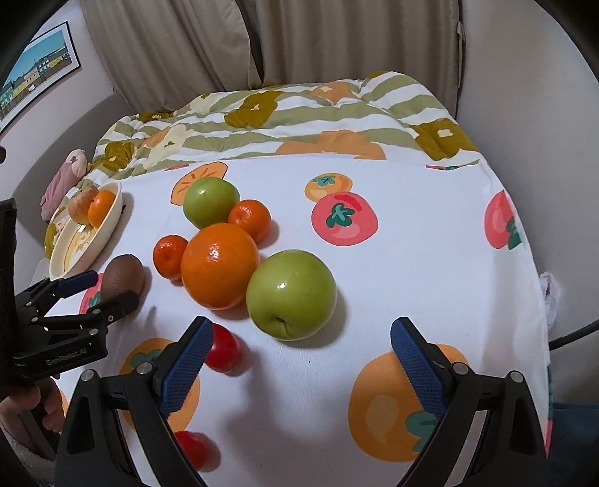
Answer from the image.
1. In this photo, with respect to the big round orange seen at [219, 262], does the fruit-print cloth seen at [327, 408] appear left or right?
Right.
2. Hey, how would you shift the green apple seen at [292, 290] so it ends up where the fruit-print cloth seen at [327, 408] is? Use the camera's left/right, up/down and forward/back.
2.1 centimetres right, 7.8 centimetres down, 0.3 centimetres forward.
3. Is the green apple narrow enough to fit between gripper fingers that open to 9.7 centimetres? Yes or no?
Yes.
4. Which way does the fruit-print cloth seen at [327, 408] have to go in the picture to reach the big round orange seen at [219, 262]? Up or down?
Up.
